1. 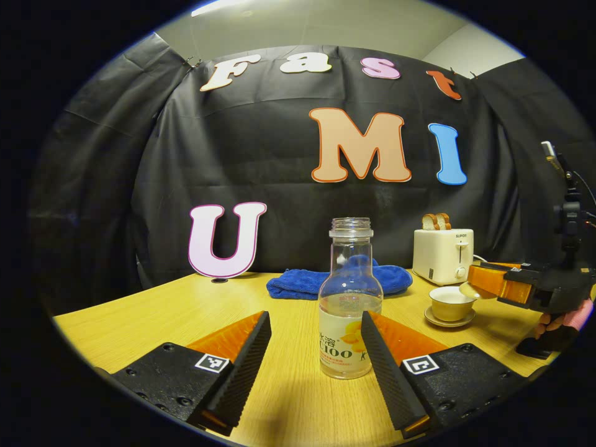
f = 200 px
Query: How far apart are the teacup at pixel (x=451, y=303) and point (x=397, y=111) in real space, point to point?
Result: About 78.5 cm
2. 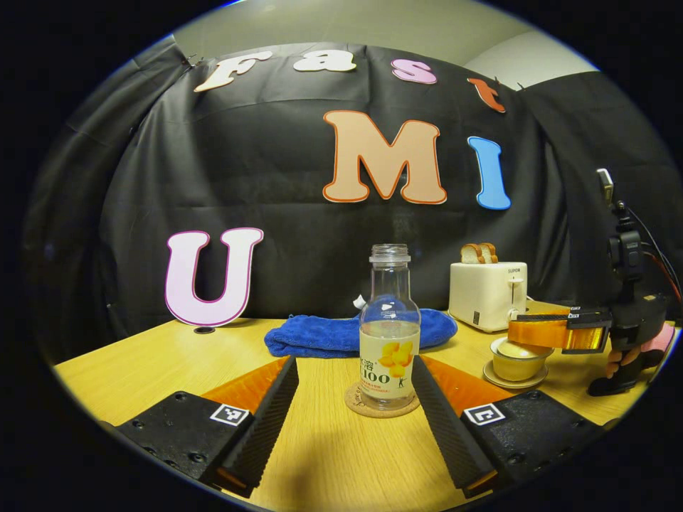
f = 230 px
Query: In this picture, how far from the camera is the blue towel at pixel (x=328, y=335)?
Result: About 36.5 cm
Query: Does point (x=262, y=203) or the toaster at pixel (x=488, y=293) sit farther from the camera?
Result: Point (x=262, y=203)
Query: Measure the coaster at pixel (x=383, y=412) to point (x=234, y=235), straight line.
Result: About 53.3 cm
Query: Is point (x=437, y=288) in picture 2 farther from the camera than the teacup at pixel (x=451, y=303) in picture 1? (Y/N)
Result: Y
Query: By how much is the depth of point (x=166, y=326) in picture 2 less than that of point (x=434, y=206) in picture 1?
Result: 16.7 cm
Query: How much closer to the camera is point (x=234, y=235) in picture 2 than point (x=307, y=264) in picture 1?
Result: 10.1 cm
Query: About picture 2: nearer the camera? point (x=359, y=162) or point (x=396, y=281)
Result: Point (x=396, y=281)
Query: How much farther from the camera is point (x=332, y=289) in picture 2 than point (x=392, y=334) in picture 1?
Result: 48.1 cm
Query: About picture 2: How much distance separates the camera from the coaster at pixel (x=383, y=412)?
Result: About 17.3 cm
